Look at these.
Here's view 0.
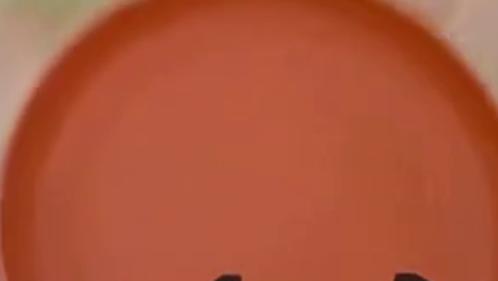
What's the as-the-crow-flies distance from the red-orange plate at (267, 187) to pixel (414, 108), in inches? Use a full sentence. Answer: The direct distance between the red-orange plate at (267, 187) and pixel (414, 108) works out to 2.9 inches.
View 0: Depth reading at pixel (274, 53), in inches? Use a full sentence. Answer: The camera's distance to pixel (274, 53) comes out to 9.9 inches.
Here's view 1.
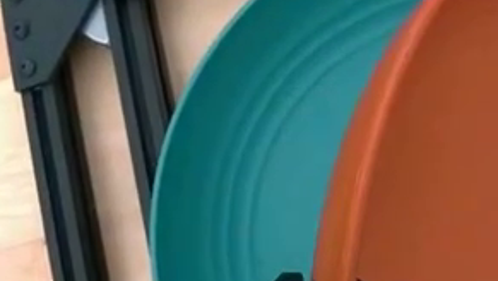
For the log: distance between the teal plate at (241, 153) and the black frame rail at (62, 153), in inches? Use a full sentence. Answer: The distance of the teal plate at (241, 153) from the black frame rail at (62, 153) is about 3.8 inches.
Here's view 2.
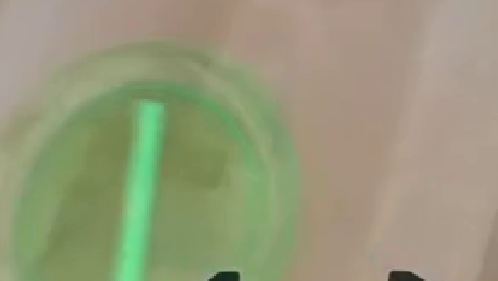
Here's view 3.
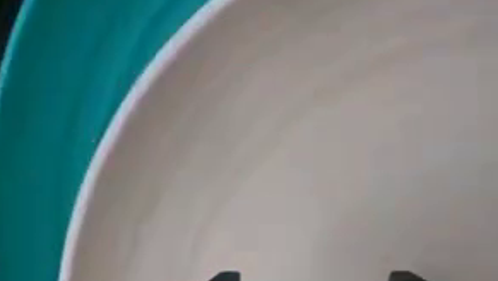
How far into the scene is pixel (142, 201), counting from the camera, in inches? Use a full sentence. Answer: The estimated depth of pixel (142, 201) from the camera is 5.0 inches.
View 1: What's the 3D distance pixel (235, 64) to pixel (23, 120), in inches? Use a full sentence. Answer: From pixel (235, 64) to pixel (23, 120) it is 5.6 inches.
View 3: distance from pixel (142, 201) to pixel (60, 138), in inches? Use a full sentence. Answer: Pixel (60, 138) lies at a distance from pixel (142, 201) of about 2.1 inches.
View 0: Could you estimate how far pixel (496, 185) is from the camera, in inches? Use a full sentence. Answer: The estimated depth of pixel (496, 185) from the camera is 8.8 inches.
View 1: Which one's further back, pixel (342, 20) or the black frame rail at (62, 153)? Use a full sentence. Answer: Of pixel (342, 20) and the black frame rail at (62, 153), the more distant from the viewpoint is the black frame rail at (62, 153).
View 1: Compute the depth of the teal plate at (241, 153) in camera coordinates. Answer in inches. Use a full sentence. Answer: Seen from the camera, the teal plate at (241, 153) lies at a depth of 9.8 inches.
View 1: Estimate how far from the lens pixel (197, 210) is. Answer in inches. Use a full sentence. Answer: Pixel (197, 210) sits 9.6 inches from the camera.
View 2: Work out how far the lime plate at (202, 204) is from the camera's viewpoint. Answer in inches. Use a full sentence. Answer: The z-distance from the camera to the lime plate at (202, 204) is 9.8 inches.
